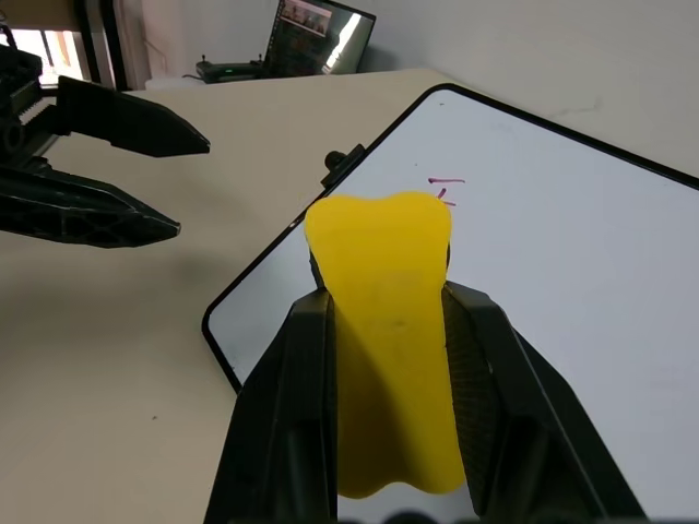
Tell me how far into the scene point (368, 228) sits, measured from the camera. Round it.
about 0.10 m
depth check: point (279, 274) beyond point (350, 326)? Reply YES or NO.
YES
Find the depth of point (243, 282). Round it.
about 0.24 m
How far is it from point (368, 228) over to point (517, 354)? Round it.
about 0.05 m
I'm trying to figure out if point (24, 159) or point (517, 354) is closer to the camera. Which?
point (517, 354)
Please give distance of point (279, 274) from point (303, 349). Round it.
about 0.17 m
